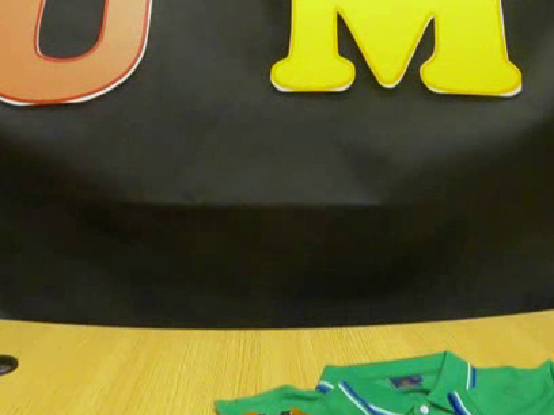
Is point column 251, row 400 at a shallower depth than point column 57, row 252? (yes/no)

Yes

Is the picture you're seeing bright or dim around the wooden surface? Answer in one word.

Bright

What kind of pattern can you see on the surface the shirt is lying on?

It has a light wood-grain pattern.

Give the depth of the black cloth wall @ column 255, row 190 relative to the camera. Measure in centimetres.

56.4 cm

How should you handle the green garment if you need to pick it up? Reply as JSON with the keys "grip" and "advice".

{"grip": "gentle pinch", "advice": "Pinch a fold of the fabric and lift slowly so that it doesn't snag or stretch."}

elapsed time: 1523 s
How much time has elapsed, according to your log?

1523 seconds

